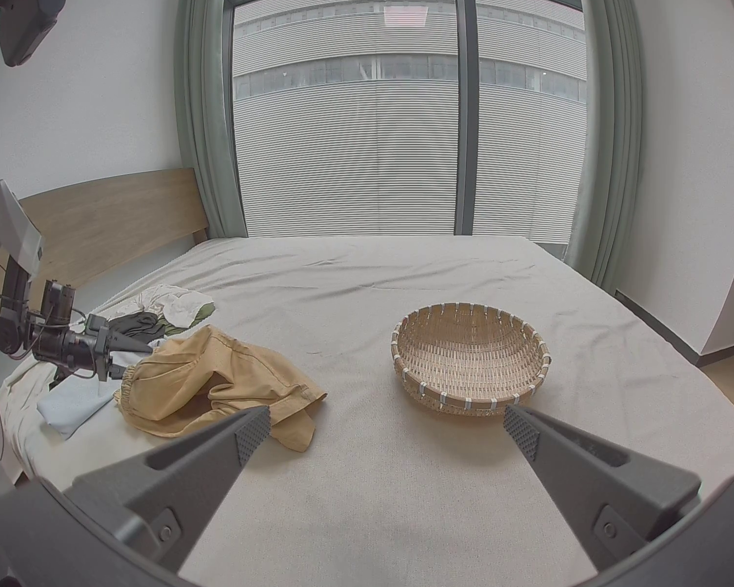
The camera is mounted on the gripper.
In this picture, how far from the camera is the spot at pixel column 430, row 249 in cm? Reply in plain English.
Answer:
The spot at pixel column 430, row 249 sits 110.1 cm from the camera.
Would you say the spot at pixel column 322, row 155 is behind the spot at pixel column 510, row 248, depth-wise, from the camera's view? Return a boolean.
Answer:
True
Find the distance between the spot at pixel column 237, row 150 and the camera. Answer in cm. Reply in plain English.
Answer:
The camera sees the spot at pixel column 237, row 150 at a depth of 136.7 cm.
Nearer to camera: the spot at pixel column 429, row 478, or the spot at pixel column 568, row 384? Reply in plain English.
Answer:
Between the spot at pixel column 429, row 478 and the spot at pixel column 568, row 384, the lens is nearest to the spot at pixel column 429, row 478.
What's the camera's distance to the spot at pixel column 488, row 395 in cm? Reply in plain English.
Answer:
The camera sees the spot at pixel column 488, row 395 at a depth of 38.1 cm.
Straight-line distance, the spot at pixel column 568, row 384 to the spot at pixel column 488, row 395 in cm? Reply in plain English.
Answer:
distance from the spot at pixel column 568, row 384 to the spot at pixel column 488, row 395 is roughly 16.4 cm
